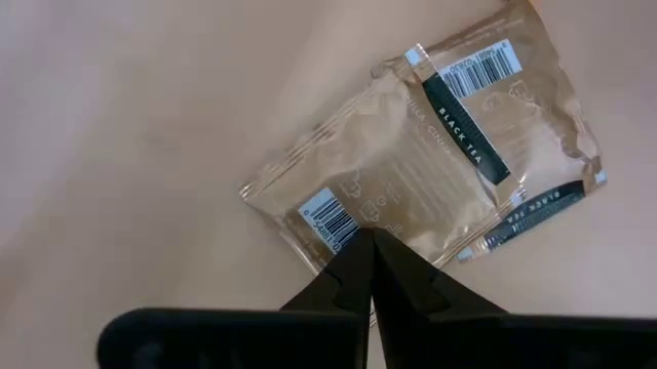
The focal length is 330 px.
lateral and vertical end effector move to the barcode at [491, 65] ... Right by 4.0cm, then up by 5.6cm.
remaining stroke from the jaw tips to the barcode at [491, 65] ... 1.4cm.
